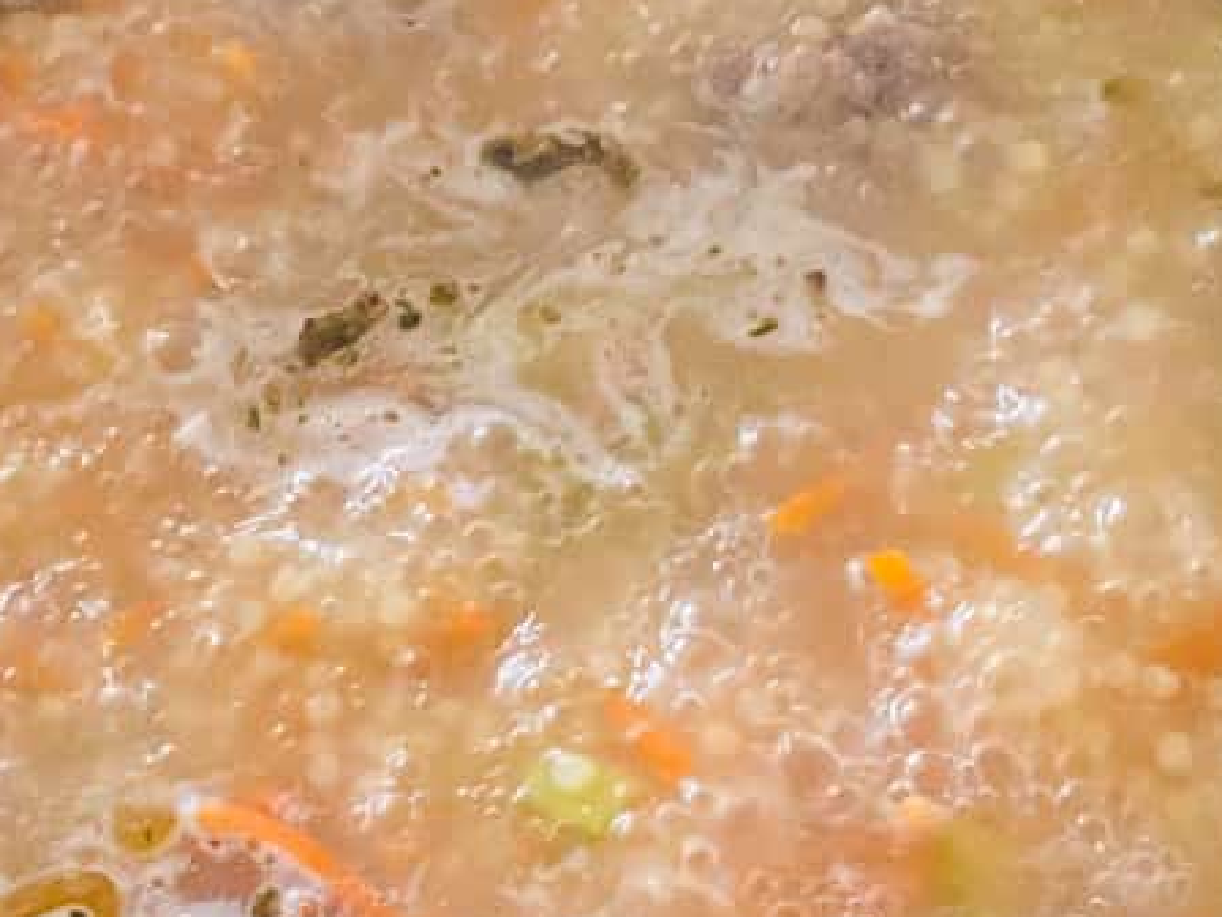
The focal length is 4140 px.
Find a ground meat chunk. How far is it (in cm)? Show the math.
Position in the image: (842, 69)
Edge pixels: (703, 88), (967, 53)
Size in the image = sqrt((967 - 703)^2 + (88 - 53)^2) = 266 px
Actual size: about 3.2 cm
Depth = focal length * actual size / size in the image = 4140 * 3.2 / 266 = 49.8 cm
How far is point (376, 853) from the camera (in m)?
0.432
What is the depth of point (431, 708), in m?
0.441
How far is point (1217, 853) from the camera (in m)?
0.433
